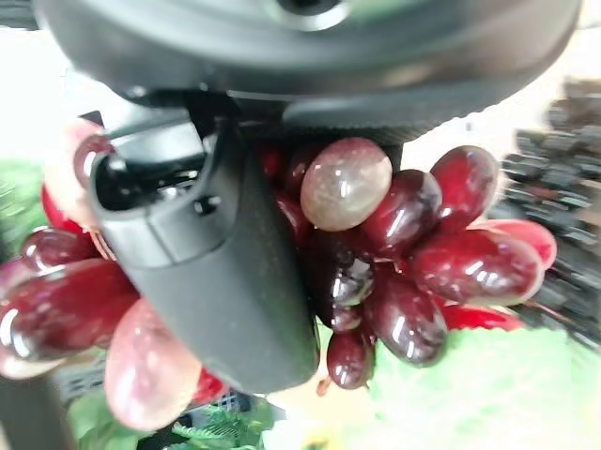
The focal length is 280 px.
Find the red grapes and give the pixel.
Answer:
[414,253]

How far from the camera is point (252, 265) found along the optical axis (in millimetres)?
59

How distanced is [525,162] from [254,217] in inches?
9.49

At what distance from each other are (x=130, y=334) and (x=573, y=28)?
110mm

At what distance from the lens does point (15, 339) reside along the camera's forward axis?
0.068 meters

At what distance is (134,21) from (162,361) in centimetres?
6.9

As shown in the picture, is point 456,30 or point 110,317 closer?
point 456,30

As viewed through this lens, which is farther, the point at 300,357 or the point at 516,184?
the point at 516,184

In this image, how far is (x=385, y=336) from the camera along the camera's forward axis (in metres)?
0.081

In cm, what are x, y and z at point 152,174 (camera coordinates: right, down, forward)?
(-3.0, -1.2, 5.7)

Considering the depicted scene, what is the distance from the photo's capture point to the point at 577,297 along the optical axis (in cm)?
19.0

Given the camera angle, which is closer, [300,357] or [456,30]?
[456,30]

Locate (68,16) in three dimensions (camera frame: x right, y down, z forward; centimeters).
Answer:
(-3.2, -3.0, 3.8)

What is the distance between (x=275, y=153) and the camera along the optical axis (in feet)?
0.270

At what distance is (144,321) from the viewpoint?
71 millimetres

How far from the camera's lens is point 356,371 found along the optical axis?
0.315ft

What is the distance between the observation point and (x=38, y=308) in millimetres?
71

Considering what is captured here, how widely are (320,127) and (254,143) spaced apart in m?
0.022
